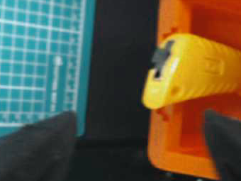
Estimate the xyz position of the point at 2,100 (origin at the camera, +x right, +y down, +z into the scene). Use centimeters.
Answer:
(-8.9, 0.8, 35.0)

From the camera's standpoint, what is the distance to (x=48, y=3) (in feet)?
1.188

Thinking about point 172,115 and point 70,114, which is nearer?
point 70,114

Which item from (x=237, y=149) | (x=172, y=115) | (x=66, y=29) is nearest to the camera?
(x=237, y=149)

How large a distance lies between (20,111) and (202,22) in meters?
0.158

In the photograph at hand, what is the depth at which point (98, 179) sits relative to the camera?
393mm

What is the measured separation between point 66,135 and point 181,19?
0.132m

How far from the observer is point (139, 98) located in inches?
16.77

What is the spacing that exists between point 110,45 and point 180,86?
0.611ft

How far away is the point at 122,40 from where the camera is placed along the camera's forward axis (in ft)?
1.340

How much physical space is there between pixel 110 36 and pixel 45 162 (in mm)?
287

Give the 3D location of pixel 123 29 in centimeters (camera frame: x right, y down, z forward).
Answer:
(0.2, -5.4, 40.7)

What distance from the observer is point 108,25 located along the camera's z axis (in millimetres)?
399

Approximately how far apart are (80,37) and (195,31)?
0.125 meters

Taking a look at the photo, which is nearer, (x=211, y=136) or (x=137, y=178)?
(x=211, y=136)

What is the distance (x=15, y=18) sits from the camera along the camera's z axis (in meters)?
0.346

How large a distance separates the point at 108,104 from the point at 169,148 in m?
0.163

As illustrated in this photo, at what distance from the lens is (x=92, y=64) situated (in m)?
0.395

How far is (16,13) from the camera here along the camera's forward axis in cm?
34.6

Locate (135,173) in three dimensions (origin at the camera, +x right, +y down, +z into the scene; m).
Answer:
(0.013, 0.075, 0.415)

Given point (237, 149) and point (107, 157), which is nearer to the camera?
point (237, 149)

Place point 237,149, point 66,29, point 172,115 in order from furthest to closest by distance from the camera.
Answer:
1. point 66,29
2. point 172,115
3. point 237,149

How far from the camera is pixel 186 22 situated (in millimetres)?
255
